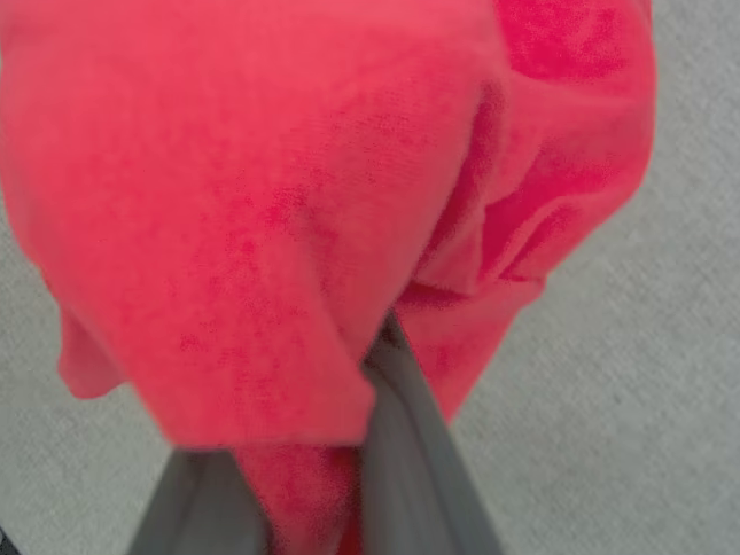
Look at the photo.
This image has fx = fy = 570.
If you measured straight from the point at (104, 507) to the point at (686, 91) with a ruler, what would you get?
~297 millimeters.

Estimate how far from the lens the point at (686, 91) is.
~240 millimeters.

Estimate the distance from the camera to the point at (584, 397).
~231 millimeters.

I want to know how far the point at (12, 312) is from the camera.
~222 millimeters.

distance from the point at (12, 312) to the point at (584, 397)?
~237 millimeters.

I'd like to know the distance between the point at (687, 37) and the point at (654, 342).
~131 millimeters.

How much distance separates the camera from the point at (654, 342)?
~234 millimeters.

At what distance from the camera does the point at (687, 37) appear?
~242 millimeters.

